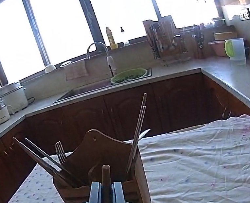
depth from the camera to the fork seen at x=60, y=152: 354 millimetres
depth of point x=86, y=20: 1997 millimetres
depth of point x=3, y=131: 1267 millimetres
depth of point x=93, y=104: 1452 millimetres
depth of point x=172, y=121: 1414 millimetres
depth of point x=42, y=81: 2051 millimetres
